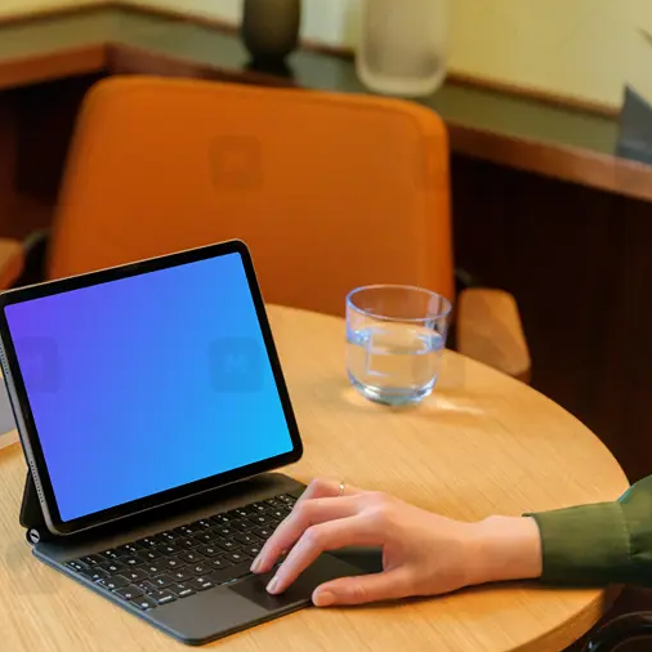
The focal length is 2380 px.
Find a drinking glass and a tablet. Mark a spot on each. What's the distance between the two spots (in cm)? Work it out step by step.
Drinking glass: at (396, 342), depth: about 198.1 cm
Tablet: at (143, 385), depth: about 177.7 cm
Offset across the image: about 21.1 cm
Depth offset = 198.1 - 177.7 = 20.4 cm
Total distance = sqrt(offset across the image^2 + depth offset^2) = sqrt(21.1^2 + 20.4^2) = 29.3 cm
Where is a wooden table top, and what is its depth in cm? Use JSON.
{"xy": [71, 643], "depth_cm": 162.8}
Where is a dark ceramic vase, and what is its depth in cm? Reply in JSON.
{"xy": [271, 17], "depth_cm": 262.5}
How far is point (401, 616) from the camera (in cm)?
167.7
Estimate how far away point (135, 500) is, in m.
1.756
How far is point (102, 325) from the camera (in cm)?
176.0
